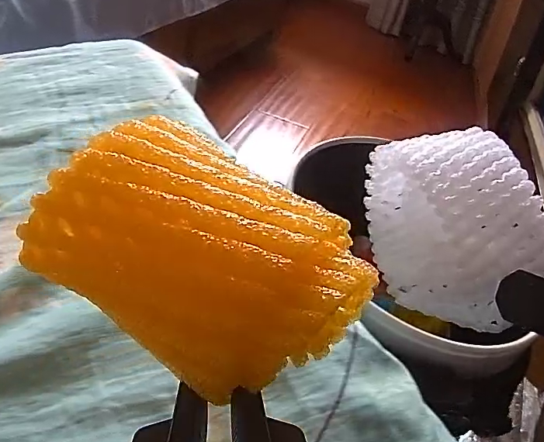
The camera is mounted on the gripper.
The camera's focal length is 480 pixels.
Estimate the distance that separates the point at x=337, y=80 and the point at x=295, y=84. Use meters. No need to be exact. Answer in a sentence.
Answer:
The distance from the point at x=337, y=80 to the point at x=295, y=84 is 0.2 m.
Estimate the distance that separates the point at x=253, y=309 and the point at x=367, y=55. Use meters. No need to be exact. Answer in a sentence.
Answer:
The distance from the point at x=253, y=309 to the point at x=367, y=55 is 2.0 m.
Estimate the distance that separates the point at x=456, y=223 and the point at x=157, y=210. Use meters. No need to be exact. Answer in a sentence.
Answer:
The distance from the point at x=456, y=223 to the point at x=157, y=210 is 0.1 m.
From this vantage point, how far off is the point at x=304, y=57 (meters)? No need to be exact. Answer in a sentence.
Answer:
The point at x=304, y=57 appears at a camera distance of 1.7 m.
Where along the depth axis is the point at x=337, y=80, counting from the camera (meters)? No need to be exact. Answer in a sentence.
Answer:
Looking through the camera, the point at x=337, y=80 is about 1.6 m away.
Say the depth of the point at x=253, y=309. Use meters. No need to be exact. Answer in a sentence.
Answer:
The point at x=253, y=309 lies at roughly 0.1 m from the camera.
